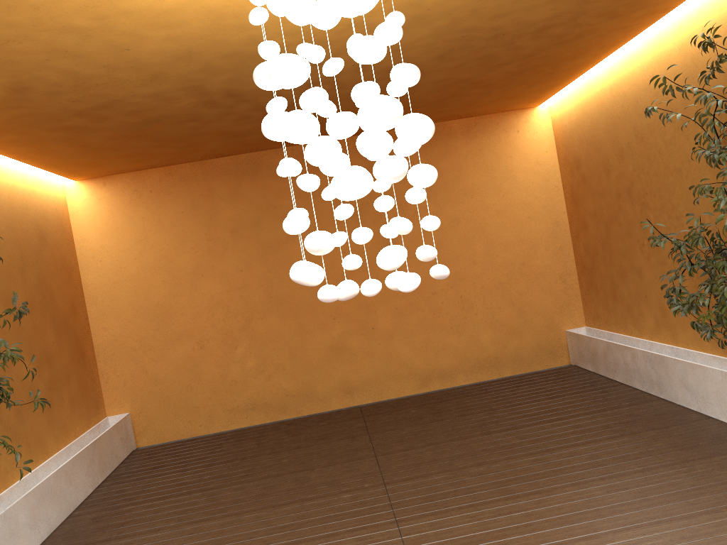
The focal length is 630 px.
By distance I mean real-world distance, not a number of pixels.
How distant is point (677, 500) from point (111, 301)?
573 centimetres

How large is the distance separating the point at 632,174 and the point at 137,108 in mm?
4251

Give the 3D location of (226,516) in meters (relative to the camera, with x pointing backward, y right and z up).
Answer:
(-4.42, -0.97, -1.71)

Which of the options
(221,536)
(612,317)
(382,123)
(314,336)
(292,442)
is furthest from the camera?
(314,336)

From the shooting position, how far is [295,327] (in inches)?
278

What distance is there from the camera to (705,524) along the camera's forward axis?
318 cm

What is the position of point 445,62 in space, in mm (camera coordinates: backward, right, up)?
(-4816, 627, 1610)

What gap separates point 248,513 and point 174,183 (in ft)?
12.8

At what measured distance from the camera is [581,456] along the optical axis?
437 cm

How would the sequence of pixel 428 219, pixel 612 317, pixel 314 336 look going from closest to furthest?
1. pixel 428 219
2. pixel 612 317
3. pixel 314 336

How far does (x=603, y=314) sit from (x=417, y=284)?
5.35 metres

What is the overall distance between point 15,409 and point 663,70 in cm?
579

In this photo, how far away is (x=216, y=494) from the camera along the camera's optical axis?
16.1 feet

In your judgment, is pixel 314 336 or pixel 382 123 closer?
pixel 382 123

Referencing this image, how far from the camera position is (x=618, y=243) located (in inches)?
244

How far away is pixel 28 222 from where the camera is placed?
5.81 meters

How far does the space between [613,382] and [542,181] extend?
242cm

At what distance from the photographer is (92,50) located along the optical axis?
11.2 feet

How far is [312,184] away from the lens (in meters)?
2.08

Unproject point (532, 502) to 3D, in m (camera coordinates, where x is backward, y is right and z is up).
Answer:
(-3.78, 1.01, -1.38)

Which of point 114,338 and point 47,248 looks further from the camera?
point 114,338

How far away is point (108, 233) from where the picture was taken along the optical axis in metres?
6.89

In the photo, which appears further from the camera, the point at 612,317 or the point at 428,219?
the point at 612,317
